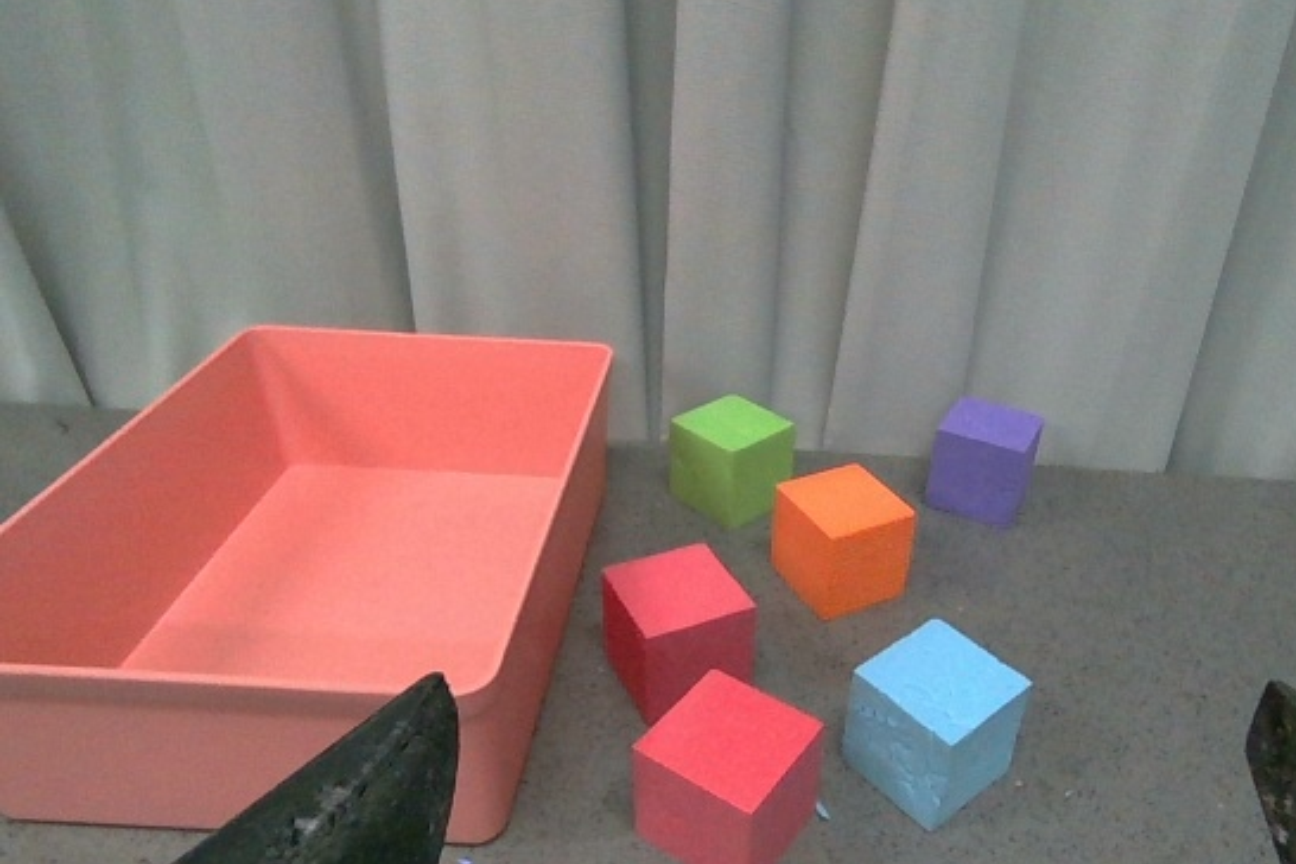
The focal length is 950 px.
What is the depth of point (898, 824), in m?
0.437
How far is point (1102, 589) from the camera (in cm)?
60.2
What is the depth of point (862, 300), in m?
0.651
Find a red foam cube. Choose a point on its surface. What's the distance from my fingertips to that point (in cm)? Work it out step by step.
Where the fingertips would meet: at (854, 710), depth ~ 10.2 cm
Red foam cube: at (725, 779), depth ~ 37.7 cm
Ahead = object depth - fingertip depth = 37.7 - 10.2 = 27.5 cm
Right of the fingertips ~ -2.4 cm
Down from the fingertips ~ 7.8 cm
Total distance = sqrt(ahead**2 + right**2 + down**2) = sqrt(27.5**2 + (-2.4)**2 + 7.8**2) = 28.7 cm
